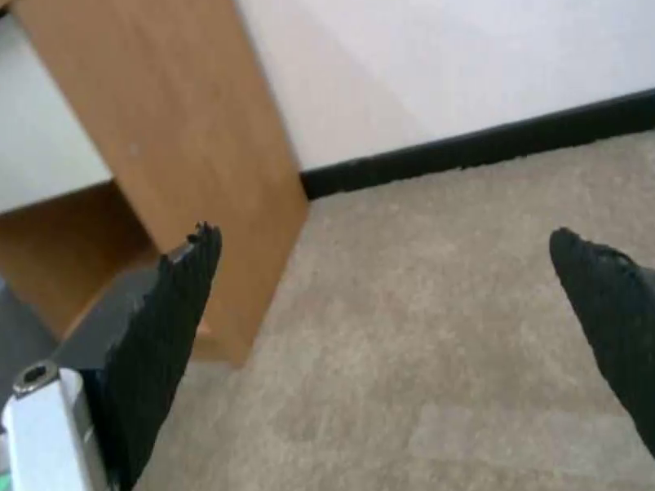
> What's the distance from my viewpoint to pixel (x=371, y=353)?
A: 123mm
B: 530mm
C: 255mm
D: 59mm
B
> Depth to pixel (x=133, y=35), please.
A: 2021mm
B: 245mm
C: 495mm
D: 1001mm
C
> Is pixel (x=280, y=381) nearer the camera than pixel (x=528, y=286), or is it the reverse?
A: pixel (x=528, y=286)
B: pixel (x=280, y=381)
A
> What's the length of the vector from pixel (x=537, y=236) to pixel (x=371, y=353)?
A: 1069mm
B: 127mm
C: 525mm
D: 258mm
D
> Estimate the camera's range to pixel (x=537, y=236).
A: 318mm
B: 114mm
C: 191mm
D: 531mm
D
